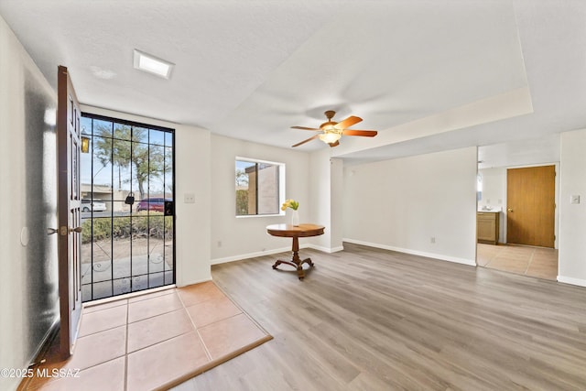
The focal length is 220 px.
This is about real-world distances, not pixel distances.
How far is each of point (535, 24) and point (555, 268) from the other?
4612 mm

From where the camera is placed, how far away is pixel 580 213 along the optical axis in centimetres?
311

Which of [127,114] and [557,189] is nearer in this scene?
[127,114]

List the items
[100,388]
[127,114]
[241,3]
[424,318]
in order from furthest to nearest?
1. [127,114]
2. [424,318]
3. [100,388]
4. [241,3]

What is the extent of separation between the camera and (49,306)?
6.63 feet

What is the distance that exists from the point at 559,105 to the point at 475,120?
0.71 m

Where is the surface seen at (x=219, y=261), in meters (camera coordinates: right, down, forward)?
(-1.39, 1.24, 4.15)

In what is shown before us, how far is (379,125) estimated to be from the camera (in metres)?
3.67

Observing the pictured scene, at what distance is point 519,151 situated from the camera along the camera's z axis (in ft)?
14.9

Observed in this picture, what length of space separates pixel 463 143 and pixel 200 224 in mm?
4587

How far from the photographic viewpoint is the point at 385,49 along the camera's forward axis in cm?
180

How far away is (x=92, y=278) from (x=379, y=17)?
413 centimetres

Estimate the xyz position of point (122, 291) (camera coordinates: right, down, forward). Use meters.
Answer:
(-2.19, 1.23, 2.83)

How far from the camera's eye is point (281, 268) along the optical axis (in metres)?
3.84

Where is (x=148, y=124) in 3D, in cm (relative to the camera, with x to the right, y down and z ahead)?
(-189, -94, 289)

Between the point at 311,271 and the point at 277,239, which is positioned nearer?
the point at 311,271

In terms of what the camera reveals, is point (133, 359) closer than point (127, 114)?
Yes

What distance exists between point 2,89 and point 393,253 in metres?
5.79

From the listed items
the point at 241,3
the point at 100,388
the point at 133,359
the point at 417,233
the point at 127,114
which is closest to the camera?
the point at 241,3

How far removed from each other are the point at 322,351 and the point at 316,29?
7.58ft

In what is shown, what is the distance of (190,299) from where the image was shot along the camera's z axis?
266cm

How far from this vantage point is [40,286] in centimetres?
183

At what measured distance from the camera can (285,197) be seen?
5.14 m
